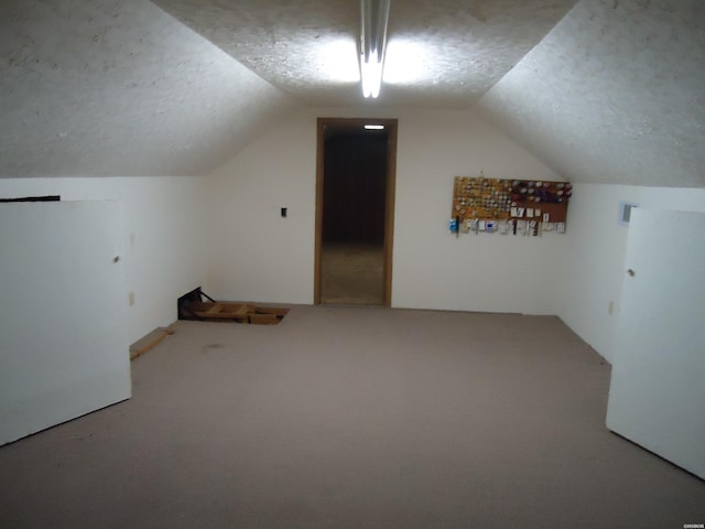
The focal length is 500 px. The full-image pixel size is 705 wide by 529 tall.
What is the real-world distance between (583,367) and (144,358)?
3.59 meters

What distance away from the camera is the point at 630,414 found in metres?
2.96

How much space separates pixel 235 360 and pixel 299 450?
1476mm

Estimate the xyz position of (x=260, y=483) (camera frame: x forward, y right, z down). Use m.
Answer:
(2.46, -0.45, 1.08)

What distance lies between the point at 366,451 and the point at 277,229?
349 centimetres

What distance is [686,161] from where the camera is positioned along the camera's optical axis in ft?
9.37

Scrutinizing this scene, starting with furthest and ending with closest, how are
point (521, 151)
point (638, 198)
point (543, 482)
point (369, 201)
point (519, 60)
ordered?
1. point (369, 201)
2. point (521, 151)
3. point (638, 198)
4. point (519, 60)
5. point (543, 482)

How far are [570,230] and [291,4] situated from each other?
13.6ft

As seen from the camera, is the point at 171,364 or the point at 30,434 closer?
the point at 30,434

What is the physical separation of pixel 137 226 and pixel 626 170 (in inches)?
155

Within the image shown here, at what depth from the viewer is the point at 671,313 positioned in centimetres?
273

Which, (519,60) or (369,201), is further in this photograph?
(369,201)

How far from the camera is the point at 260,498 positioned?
2.34 m

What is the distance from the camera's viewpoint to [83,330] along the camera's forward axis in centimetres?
305

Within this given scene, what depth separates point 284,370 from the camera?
3887mm

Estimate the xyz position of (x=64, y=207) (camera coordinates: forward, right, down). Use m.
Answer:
(2.90, -1.68, -0.33)

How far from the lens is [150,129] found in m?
3.49

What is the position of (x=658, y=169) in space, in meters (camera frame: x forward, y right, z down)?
(3.26, 2.00, -0.62)

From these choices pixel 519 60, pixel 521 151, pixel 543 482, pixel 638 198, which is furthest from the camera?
pixel 521 151

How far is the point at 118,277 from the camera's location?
3.23 metres

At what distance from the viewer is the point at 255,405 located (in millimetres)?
3291

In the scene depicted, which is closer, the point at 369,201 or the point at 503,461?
the point at 503,461

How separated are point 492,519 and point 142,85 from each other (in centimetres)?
289
